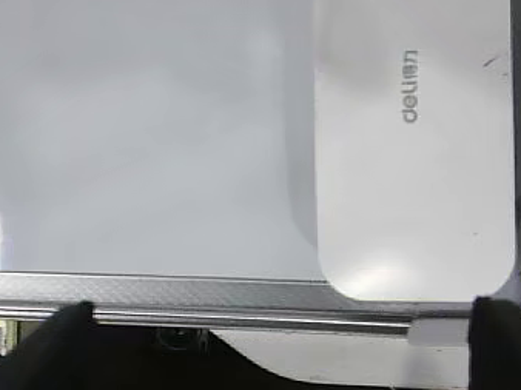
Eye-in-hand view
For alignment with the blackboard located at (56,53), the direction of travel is left.
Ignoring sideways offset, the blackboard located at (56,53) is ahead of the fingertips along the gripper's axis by 19.3 centimetres.
